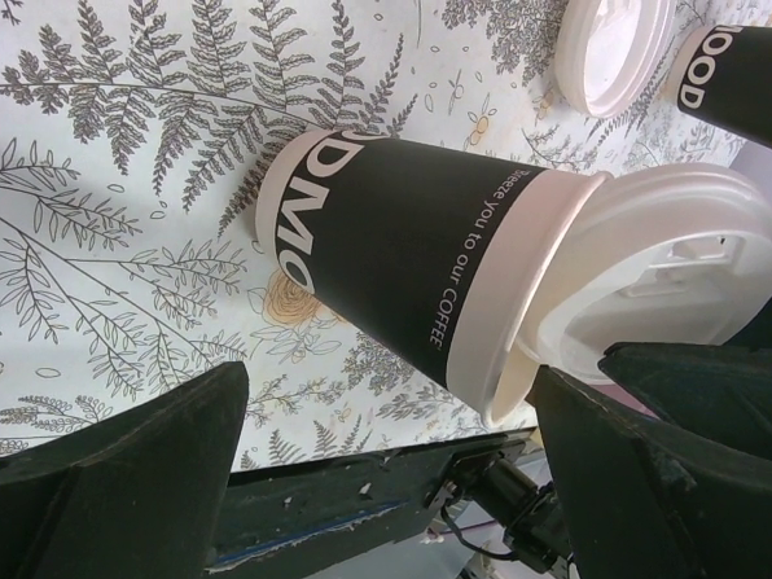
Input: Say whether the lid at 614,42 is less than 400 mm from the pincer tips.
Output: yep
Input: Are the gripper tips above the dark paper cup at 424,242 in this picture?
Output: Nope.
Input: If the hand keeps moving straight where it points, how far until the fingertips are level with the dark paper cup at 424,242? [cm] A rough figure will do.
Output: Looks like 2 cm.
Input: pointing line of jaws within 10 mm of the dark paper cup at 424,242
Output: nope
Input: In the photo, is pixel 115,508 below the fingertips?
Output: Yep.
